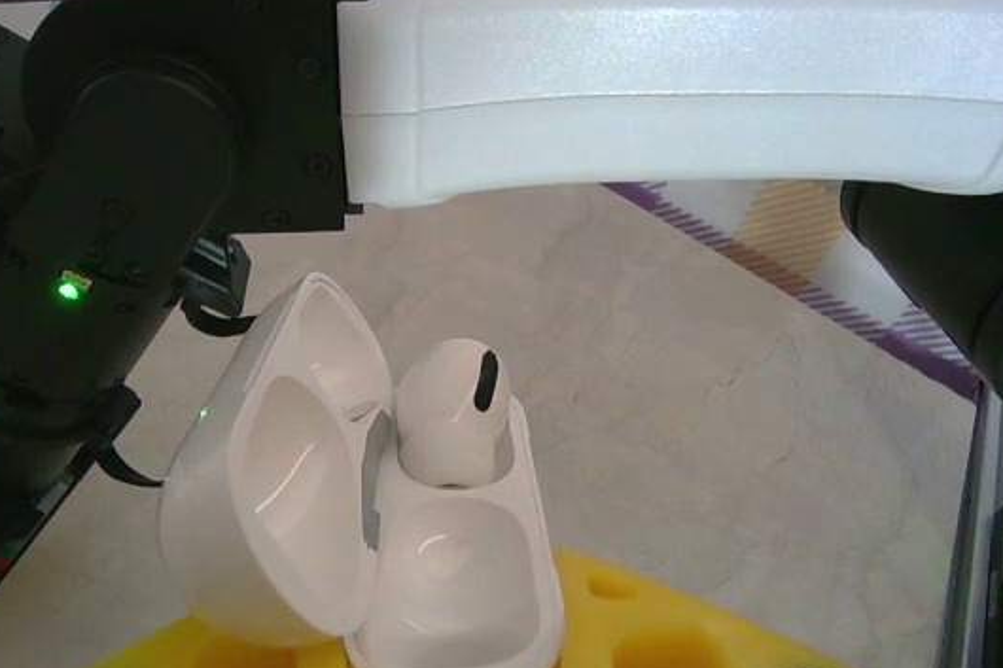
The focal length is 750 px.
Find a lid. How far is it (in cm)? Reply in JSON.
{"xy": [309, 383], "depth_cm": 8.3}
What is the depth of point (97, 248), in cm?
16.4
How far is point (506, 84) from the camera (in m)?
0.161
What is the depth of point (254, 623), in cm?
6.2
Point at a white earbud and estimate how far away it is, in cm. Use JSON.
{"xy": [451, 402], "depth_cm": 9.4}
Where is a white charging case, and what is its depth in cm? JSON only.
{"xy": [299, 538], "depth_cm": 6.7}
